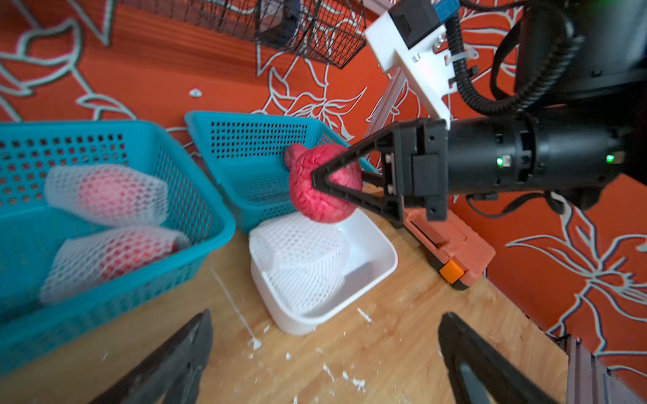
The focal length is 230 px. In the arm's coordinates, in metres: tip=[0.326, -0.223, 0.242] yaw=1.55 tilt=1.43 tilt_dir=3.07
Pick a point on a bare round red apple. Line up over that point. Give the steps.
Bare round red apple: pixel (316, 198)
Spot straight below the gripper: below the image
Gap right in the image: about 0.000 m
Gap up in the image: about 0.119 m
Image right, in the arm's axes = (cos(yaw), sin(yaw)) = (cos(1.55), sin(1.55)) = (0.021, 1.000)
Image up, in the arm's axes = (-sin(yaw), cos(yaw)) = (-1.000, 0.021)
Move = gap right * image right + gap up * image up = 0.000 * (0.021, 1.000) + 0.119 * (-1.000, 0.021) = (-0.119, 0.002) m
Target = tip + move = (0.326, -0.223) + (-0.119, 0.002) = (0.207, -0.221) m
Distance to move = sqrt((-0.119)^2 + 0.002^2) = 0.119 m
Lined up to begin with (within 0.02 m)? 0.119 >= 0.02, so no
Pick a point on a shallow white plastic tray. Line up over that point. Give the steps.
Shallow white plastic tray: pixel (381, 261)
Spot straight below the gripper: below the image
Gap right in the image: about 0.180 m
Gap up in the image: about 0.235 m
Image right, in the arm's axes = (cos(yaw), sin(yaw)) = (cos(1.55), sin(1.55)) = (0.021, 1.000)
Image up, in the arm's axes = (-sin(yaw), cos(yaw)) = (-1.000, 0.021)
Move = gap right * image right + gap up * image up = 0.180 * (0.021, 1.000) + 0.235 * (-1.000, 0.021) = (-0.231, 0.185) m
Target = tip + move = (0.326, -0.223) + (-0.231, 0.185) = (0.095, -0.038) m
Distance to move = sqrt((-0.231)^2 + 0.185^2) = 0.296 m
Lined up to begin with (within 0.02 m)? 0.296 >= 0.02, so no
